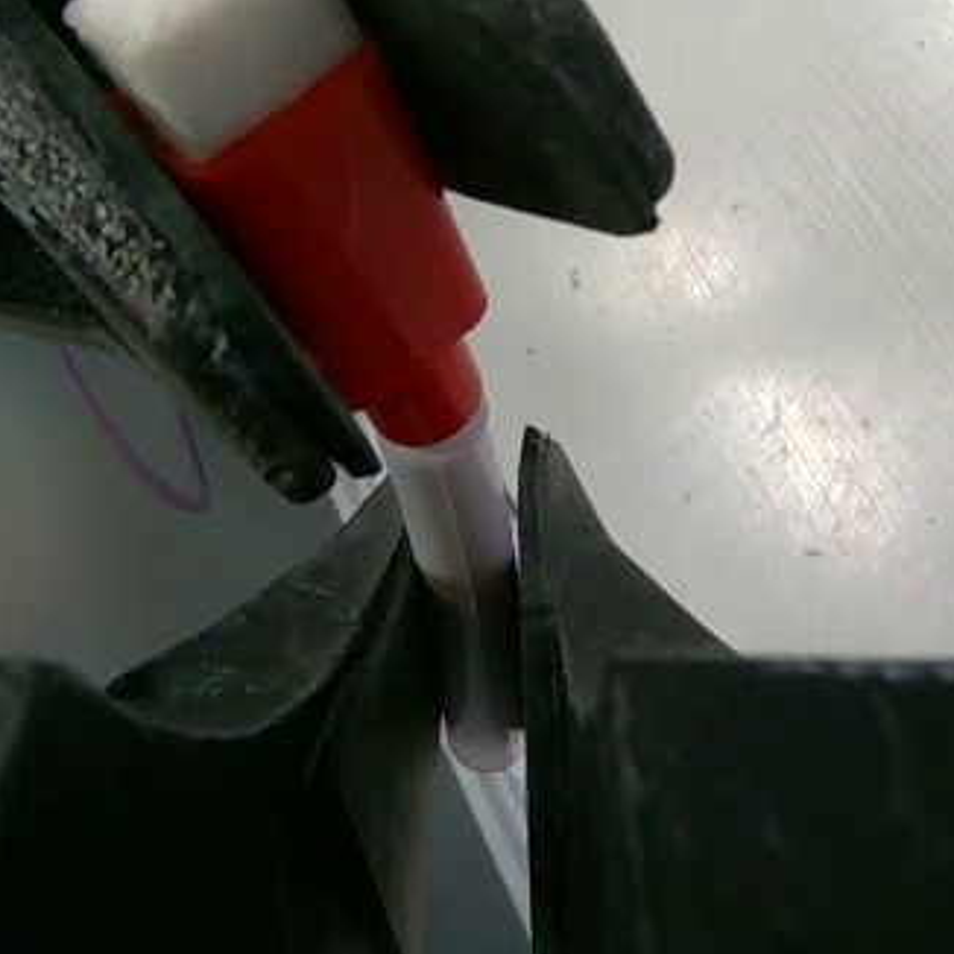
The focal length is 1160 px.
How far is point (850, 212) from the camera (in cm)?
47.1
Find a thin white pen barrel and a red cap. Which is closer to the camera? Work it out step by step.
Thin white pen barrel: pixel (455, 504), depth ≈ 9.9 cm
Red cap: pixel (323, 197), depth ≈ 7.5 cm
Depths: 7.5 < 9.9
Answer: red cap
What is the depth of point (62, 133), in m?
0.072
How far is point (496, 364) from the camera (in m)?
0.558
